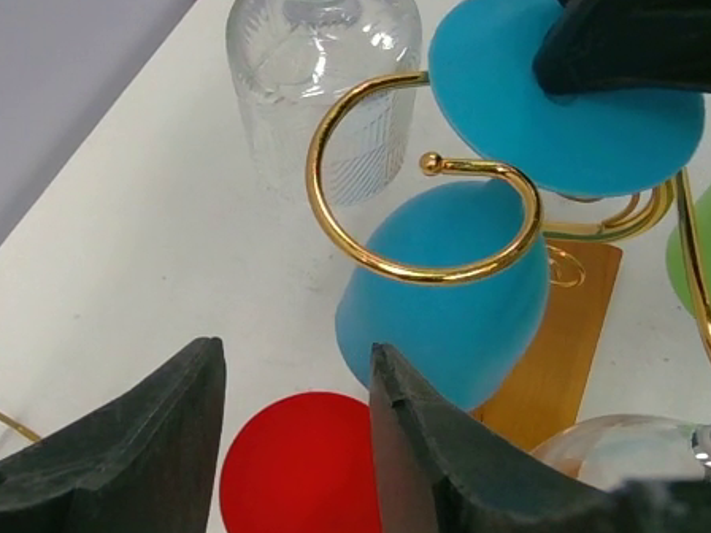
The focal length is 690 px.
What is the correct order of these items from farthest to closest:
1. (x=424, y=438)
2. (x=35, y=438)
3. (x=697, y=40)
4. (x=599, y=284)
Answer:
(x=599, y=284) > (x=35, y=438) > (x=697, y=40) > (x=424, y=438)

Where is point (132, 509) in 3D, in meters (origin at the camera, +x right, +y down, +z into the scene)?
(-0.026, 0.028, 0.077)

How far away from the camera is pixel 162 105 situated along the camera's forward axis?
1.957 feet

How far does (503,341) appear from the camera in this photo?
0.185 metres

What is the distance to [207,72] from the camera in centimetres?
61.3

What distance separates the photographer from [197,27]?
0.638 meters

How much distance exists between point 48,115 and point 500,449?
0.549 m

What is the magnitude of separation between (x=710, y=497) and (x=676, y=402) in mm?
501

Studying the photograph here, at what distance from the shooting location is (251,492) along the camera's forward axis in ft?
0.965

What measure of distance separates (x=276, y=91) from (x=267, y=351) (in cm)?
30.1

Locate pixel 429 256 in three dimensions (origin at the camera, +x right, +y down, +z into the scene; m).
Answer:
(0.018, -0.003, 0.173)

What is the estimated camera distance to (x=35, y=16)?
48.8cm

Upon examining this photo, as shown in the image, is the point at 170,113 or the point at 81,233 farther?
the point at 170,113

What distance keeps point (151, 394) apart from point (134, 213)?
471mm

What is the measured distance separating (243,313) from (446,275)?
37.2 centimetres

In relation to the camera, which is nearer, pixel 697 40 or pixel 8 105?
pixel 697 40

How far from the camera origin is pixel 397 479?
0.094 m

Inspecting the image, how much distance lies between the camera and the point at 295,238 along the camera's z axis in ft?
1.767

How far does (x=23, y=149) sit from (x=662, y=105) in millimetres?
492

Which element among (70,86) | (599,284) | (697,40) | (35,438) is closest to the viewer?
(697,40)

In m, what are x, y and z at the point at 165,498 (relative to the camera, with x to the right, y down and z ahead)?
(-0.026, 0.032, 0.093)

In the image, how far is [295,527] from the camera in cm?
28.8

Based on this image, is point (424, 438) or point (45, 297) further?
point (45, 297)
